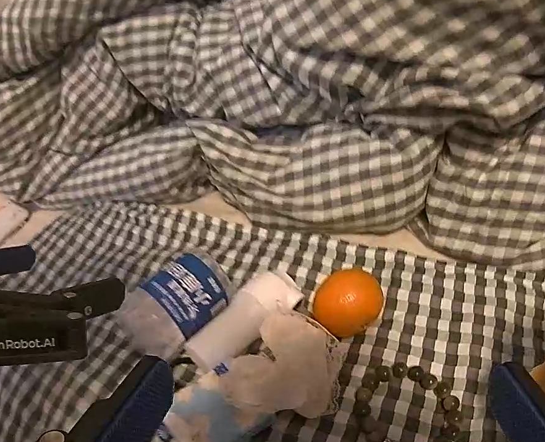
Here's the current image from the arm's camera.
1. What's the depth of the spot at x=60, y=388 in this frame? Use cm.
26.4 cm
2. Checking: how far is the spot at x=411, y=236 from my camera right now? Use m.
0.373 m
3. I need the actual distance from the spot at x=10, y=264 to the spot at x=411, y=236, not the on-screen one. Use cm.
36.5 cm
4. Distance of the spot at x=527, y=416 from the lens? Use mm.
72 mm
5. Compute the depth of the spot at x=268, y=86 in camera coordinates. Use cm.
36.1 cm
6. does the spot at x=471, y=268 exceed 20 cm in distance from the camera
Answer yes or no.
Yes
